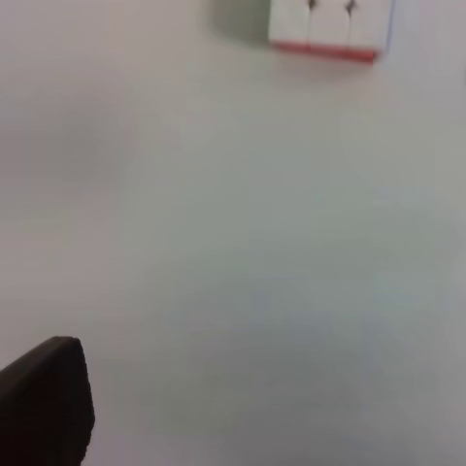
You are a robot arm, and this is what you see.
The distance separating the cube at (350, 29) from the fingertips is 19.5 cm.
